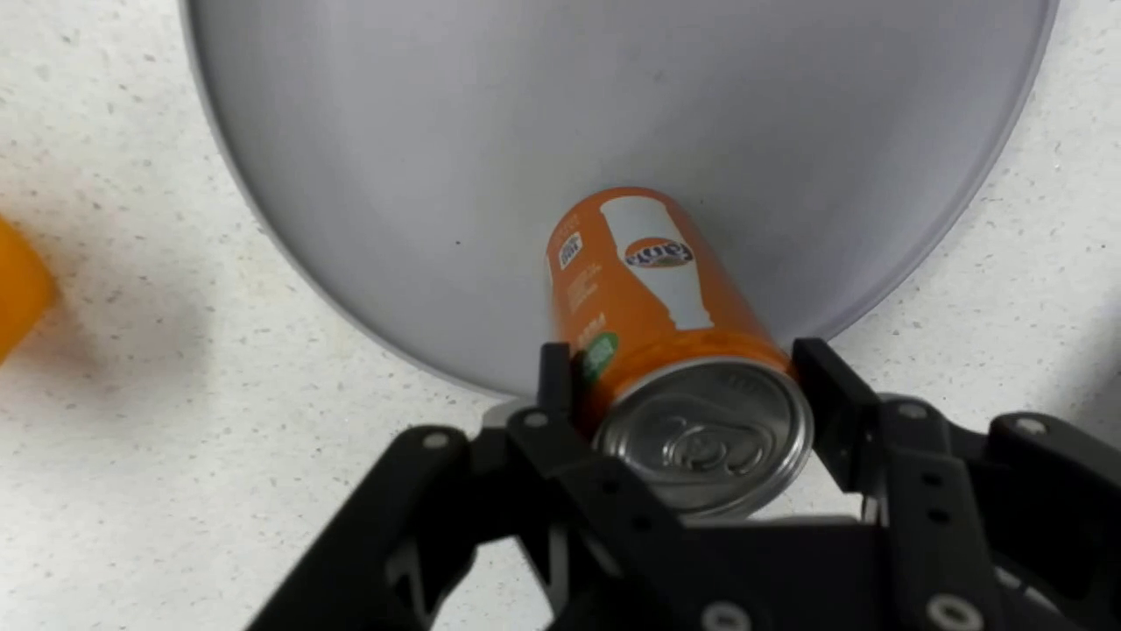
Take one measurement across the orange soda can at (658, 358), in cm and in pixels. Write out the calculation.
Physical span ≈ 10.7 cm
Opposite edges: (560, 221), (762, 503)
Span in the image = √((762 − 560)² + (503 − 221)²) = 347 px
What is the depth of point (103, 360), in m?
0.236
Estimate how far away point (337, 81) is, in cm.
19.8
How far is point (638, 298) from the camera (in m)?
0.161
